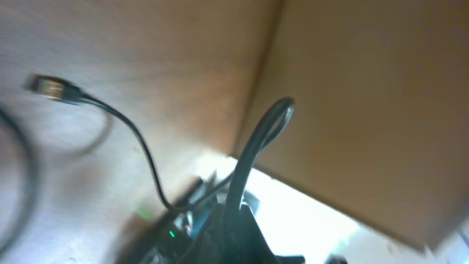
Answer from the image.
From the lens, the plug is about one hundred seventy-eight millimetres away.
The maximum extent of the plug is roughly thirty-eight millimetres.
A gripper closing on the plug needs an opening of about sixteen millimetres.
